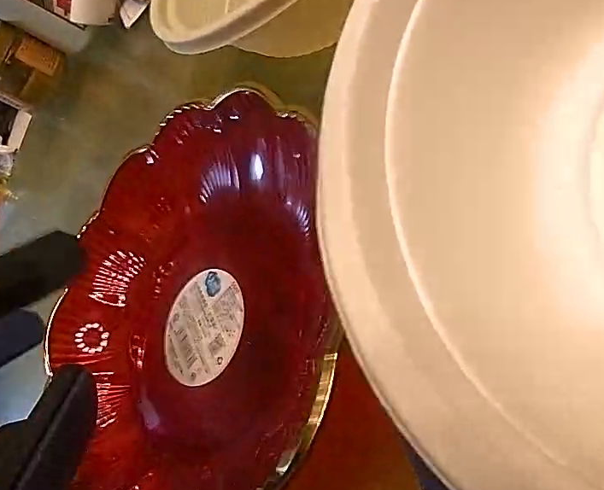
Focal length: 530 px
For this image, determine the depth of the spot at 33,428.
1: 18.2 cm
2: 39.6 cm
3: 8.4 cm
3
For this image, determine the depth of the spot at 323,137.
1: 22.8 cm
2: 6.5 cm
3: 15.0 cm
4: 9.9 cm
4
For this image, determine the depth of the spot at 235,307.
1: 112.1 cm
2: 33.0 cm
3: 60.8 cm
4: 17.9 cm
4
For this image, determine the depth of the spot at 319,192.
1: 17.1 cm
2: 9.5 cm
2
